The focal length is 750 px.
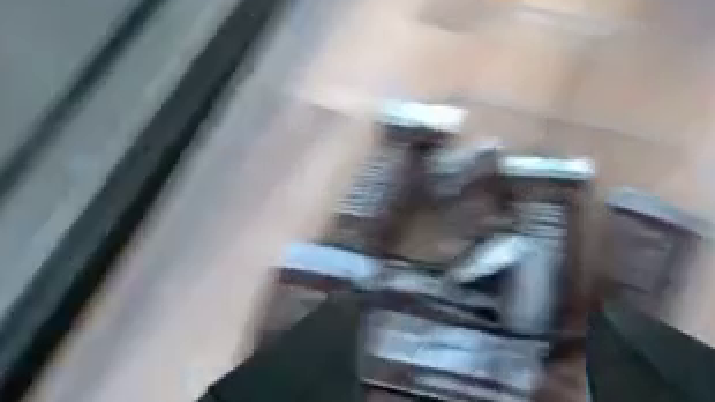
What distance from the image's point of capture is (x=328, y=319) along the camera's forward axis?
0.095m

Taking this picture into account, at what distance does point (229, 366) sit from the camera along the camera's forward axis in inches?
10.53

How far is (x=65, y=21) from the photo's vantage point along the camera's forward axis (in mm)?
1753

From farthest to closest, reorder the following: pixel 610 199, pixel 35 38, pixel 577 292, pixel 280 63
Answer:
pixel 35 38 > pixel 280 63 > pixel 610 199 > pixel 577 292

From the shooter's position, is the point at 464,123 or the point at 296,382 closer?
the point at 296,382

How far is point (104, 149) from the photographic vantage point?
30.5 centimetres

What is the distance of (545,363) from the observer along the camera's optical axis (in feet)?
0.694

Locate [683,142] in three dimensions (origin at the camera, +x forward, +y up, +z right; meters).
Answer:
(0.259, 0.021, 0.116)

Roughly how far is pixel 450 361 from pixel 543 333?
2.9 centimetres

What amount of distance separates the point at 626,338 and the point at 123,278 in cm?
24.5

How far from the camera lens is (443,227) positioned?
9.47 inches

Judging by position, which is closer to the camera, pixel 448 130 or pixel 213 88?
pixel 448 130

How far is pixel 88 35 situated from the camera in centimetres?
170.5

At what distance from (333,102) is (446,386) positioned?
0.143m

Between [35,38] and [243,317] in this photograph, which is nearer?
[243,317]

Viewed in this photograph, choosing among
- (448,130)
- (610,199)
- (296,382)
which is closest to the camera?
(296,382)

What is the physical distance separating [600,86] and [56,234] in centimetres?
21.5

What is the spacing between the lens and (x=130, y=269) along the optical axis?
0.300 metres

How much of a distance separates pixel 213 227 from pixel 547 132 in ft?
0.442

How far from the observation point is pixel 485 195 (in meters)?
0.251

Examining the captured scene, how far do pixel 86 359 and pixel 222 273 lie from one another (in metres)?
0.059

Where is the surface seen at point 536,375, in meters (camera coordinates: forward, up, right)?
(0.206, -0.049, 0.050)

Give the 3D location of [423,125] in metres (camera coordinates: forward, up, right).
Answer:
(0.278, 0.028, 0.025)
